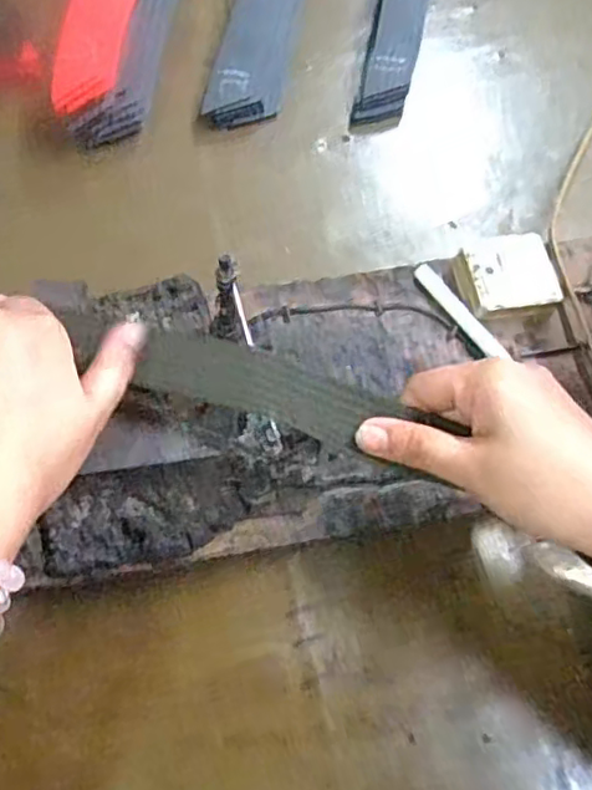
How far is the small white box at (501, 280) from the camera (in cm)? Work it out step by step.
Opposite edges: (456, 285), (554, 267)
Real size ≈ 5.7 cm
Size in pixels = √((554 − 456)² + (285 − 267)²) = 100 px
Focal length ≈ 740 px
Distance from the camera = focal length × real size / size in pixels = 740 × 5.7 / 100 = 42.2 cm
